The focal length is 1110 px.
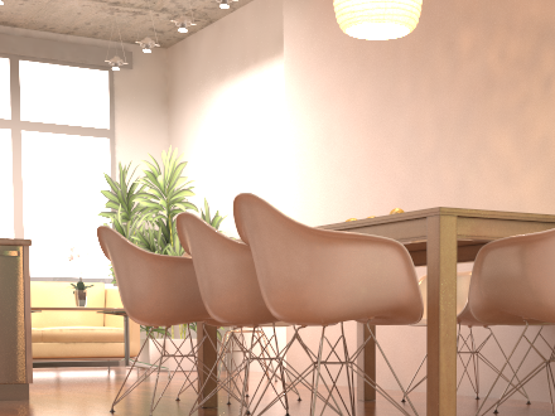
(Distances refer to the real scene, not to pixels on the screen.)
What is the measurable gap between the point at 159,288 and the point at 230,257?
0.68 m

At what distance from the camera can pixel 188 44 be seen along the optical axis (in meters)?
12.1

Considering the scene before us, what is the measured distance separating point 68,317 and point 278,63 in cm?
298

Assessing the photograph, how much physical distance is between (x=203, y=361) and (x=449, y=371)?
200 cm

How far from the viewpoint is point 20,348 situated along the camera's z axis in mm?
6318

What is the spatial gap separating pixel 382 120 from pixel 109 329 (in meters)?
3.75

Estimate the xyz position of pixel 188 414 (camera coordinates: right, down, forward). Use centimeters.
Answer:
(-42, 95, 513)

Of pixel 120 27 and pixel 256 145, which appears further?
pixel 120 27

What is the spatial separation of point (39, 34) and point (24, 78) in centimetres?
48

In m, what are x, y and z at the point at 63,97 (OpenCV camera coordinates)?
(-2.16, -1.08, 11.97)

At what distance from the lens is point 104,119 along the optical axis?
12149 millimetres

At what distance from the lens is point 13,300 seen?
20.8ft

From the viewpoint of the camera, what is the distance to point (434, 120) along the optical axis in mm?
6892

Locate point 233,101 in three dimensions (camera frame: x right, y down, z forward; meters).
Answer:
(-0.40, -0.99, 11.05)

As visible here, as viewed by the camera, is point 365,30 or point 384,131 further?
point 384,131

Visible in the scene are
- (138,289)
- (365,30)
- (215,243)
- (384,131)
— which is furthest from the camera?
(384,131)

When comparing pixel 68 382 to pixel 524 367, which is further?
pixel 68 382

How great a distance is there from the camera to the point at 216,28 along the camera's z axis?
11461 millimetres

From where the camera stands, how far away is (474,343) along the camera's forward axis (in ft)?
21.0

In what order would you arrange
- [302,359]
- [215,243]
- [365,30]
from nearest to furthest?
[215,243], [365,30], [302,359]

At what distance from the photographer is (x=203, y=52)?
11.7 meters

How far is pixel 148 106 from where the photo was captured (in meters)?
12.4

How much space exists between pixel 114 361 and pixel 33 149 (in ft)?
11.2
